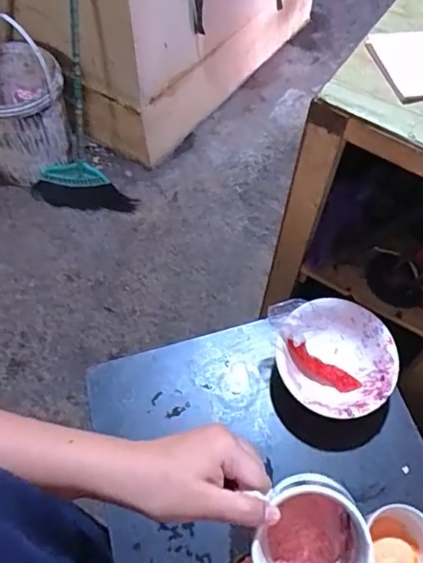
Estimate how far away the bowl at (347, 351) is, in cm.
68.9
